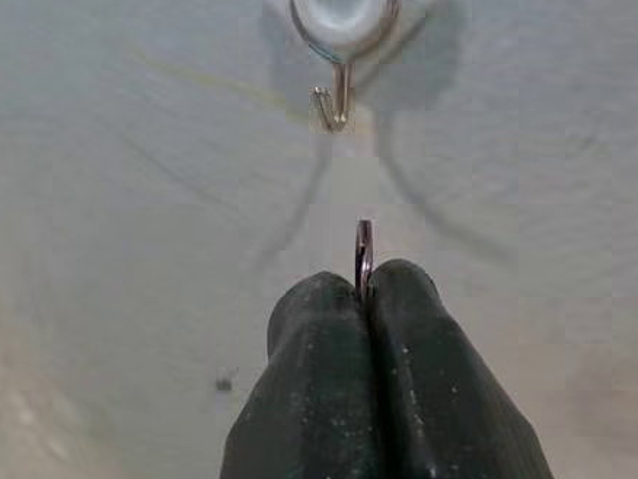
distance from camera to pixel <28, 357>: 29.5 centimetres
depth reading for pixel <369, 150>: 17.4 centimetres
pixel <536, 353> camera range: 17.3 centimetres
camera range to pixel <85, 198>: 23.6 centimetres
